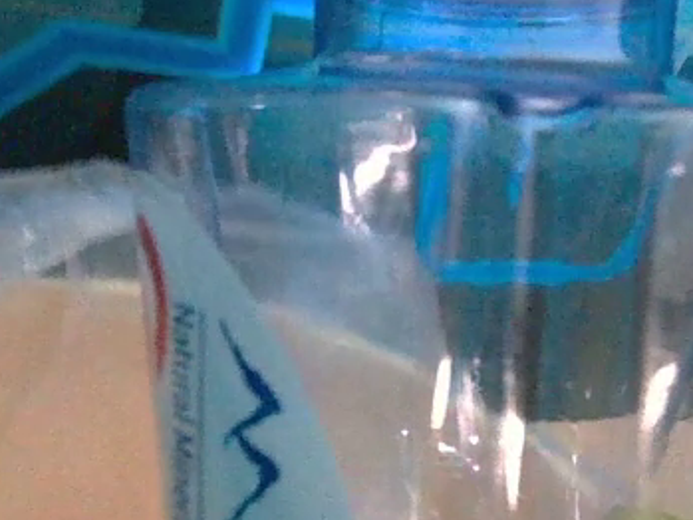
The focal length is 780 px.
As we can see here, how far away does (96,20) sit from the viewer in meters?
0.269

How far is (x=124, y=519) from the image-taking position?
0.699ft

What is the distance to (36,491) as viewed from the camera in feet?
0.642

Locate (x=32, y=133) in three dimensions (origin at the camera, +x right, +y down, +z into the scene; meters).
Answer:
(-0.116, -0.047, 0.301)

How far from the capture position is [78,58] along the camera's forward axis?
28.0cm

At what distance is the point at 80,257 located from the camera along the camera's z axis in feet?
0.509

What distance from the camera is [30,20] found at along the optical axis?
267 millimetres

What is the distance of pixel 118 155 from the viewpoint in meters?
0.313

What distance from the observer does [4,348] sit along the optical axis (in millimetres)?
145

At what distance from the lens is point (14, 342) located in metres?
0.145
